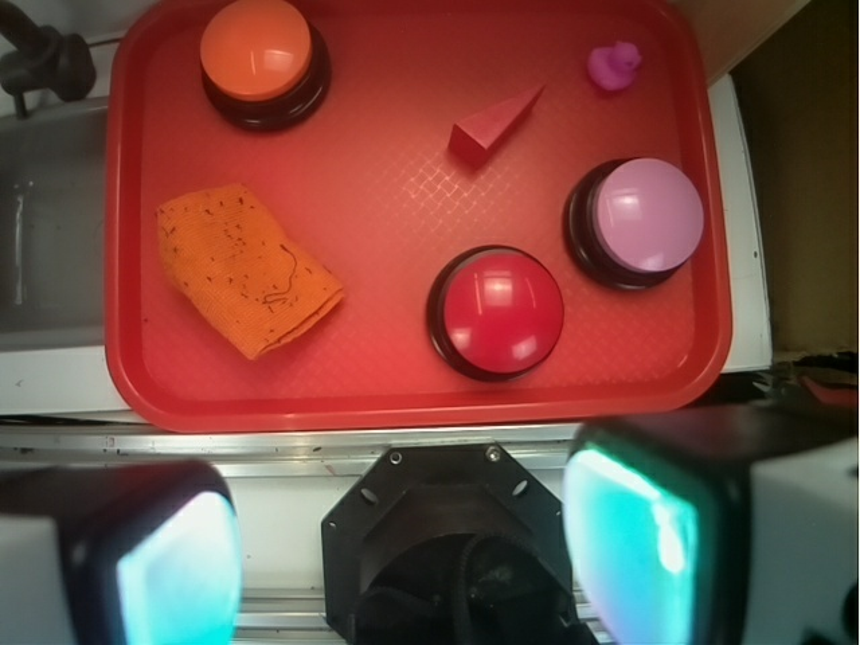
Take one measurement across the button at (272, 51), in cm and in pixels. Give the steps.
Physical span ~ 6.8 cm
Opposite edges: (200, 51), (312, 51)
Apparent span = 312 - 200 = 112 px
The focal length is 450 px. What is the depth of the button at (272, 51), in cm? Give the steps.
Depth = focal length * physical span / apparent span = 450 * 6.8 / 112 = 27.3 cm
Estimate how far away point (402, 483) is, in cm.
26.1
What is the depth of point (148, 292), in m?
0.279
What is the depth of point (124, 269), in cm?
27.0
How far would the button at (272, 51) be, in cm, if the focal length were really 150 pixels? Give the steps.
Depth = focal length * physical span / apparent span = 150 * 6.8 / 112 = 9.1 cm
